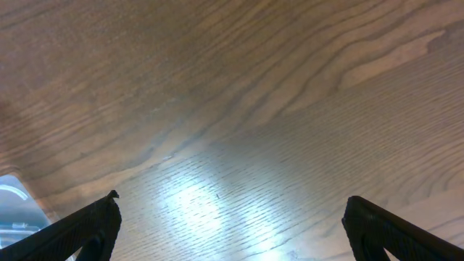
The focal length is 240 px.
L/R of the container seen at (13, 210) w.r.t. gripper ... Left.
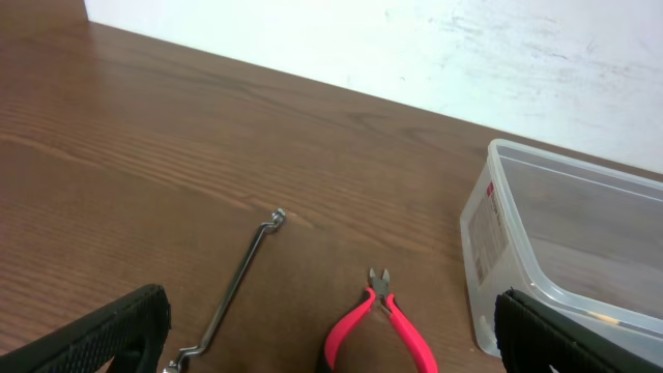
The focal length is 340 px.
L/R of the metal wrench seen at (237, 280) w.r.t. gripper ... Left.
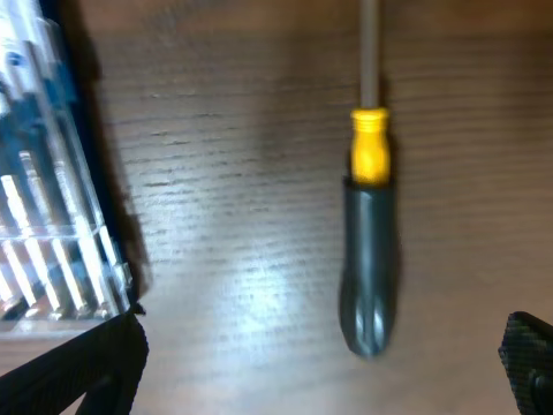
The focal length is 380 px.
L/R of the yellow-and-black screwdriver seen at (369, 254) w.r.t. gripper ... Right.
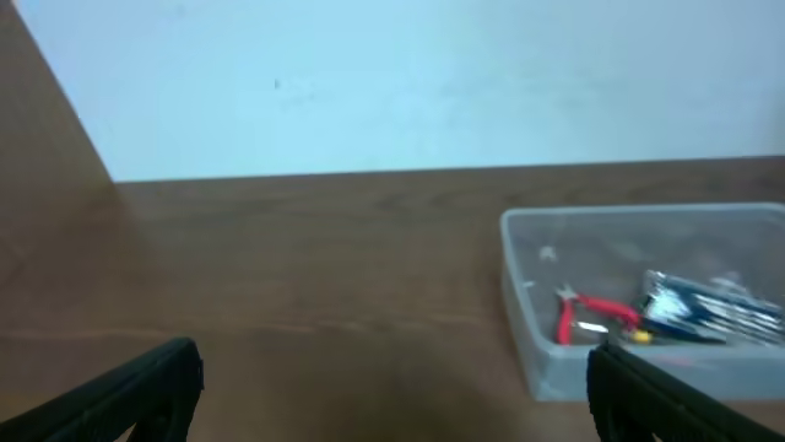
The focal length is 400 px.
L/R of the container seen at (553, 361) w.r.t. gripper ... Right.
